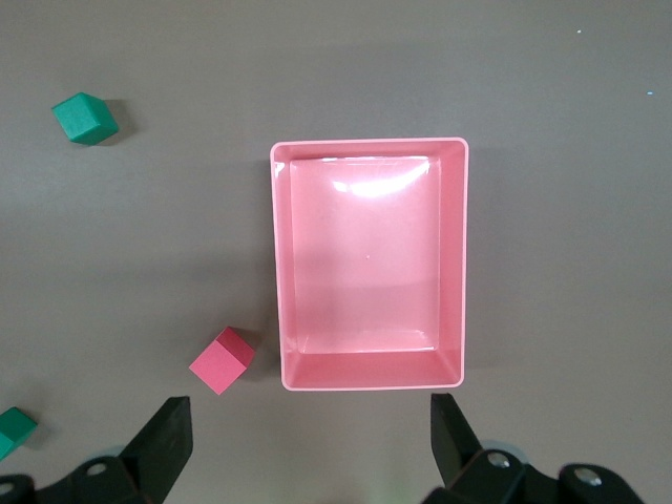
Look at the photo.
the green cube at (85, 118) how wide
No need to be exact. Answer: Around 7 centimetres, I'd say.
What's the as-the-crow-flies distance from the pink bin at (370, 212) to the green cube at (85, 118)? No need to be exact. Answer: roughly 40 centimetres
